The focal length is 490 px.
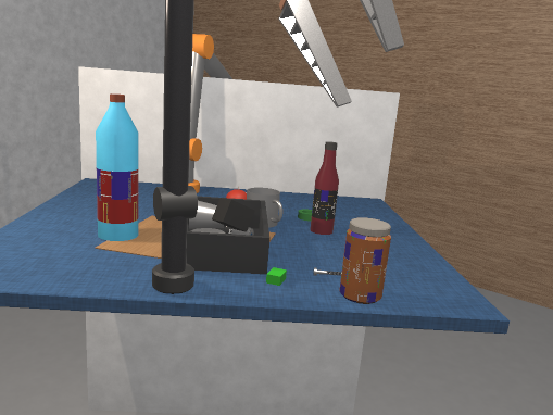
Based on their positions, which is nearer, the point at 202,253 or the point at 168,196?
the point at 168,196

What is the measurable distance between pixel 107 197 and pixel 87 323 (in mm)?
930

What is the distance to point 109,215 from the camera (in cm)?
105.4

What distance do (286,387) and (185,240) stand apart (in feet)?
4.090

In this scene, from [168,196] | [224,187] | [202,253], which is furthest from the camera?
[224,187]

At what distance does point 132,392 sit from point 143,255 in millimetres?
1101

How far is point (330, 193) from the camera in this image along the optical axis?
1.224 metres

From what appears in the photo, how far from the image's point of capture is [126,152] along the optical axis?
3.382 ft

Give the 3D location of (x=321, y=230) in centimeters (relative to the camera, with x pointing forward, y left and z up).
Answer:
(124.7, -11.3, -6.0)

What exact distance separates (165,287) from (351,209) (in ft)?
2.725

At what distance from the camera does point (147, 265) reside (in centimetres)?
95.6

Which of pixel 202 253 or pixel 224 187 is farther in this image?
pixel 224 187

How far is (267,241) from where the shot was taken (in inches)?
36.99

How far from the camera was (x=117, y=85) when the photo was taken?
5.190 feet

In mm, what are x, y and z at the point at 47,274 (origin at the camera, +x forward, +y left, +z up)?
(879, 414, -121)

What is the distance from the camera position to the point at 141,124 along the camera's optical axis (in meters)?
1.616

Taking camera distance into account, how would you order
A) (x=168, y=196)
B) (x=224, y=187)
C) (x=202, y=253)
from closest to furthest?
(x=168, y=196)
(x=202, y=253)
(x=224, y=187)

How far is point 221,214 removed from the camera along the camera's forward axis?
1020 mm

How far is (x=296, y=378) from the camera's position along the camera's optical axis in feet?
6.186

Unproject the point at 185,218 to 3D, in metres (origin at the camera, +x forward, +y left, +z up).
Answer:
(0.833, 0.155, -0.020)

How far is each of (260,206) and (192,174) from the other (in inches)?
16.41

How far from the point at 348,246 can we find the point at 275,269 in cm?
16.0
